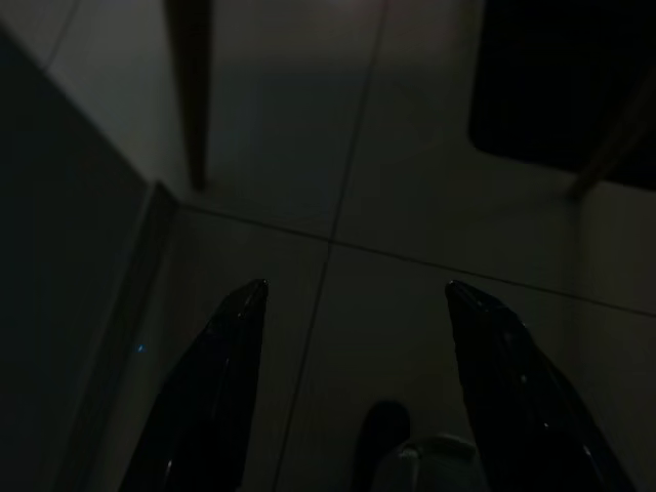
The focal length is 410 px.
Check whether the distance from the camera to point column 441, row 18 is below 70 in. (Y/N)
Y
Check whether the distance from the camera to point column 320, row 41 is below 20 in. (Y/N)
N
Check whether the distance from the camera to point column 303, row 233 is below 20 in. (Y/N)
N
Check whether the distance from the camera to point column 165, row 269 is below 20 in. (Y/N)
N
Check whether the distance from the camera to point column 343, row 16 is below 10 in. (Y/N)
N
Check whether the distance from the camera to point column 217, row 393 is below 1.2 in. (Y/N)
N
